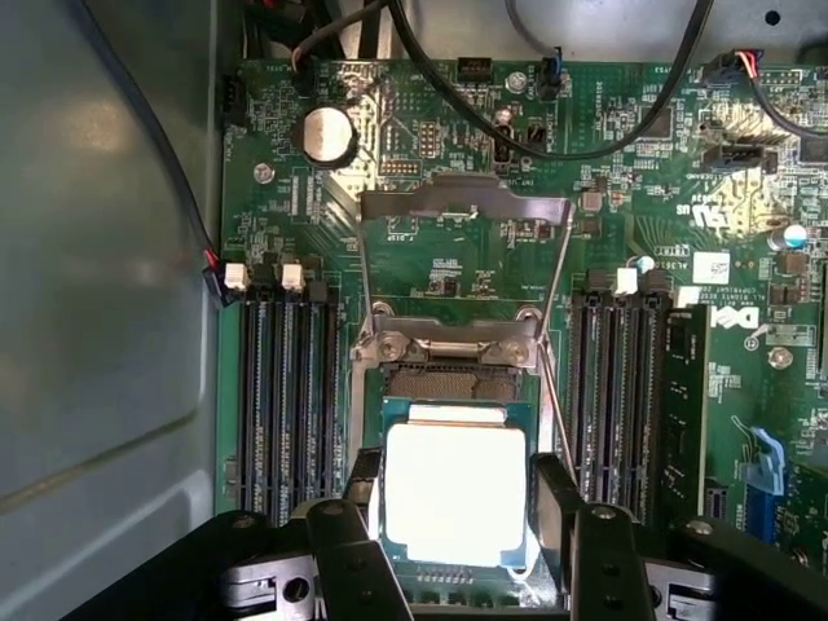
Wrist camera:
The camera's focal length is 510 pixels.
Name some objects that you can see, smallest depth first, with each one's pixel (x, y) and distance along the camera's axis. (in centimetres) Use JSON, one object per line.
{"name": "black cable", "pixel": [88, 26], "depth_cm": 12.3}
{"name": "black cable", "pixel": [322, 34], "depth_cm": 16.5}
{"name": "black RAM module", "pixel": [685, 404], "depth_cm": 16.9}
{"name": "black cable", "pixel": [760, 93], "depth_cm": 17.2}
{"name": "metal CPU socket bracket", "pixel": [384, 338], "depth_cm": 18.7}
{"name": "black RAM module", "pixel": [616, 355], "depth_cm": 18.8}
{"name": "green motherboard", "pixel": [727, 206], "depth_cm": 18.8}
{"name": "black RAM module", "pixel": [290, 440], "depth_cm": 19.5}
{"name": "black cable", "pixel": [515, 20], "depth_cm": 20.4}
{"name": "black cable", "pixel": [371, 25], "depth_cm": 20.8}

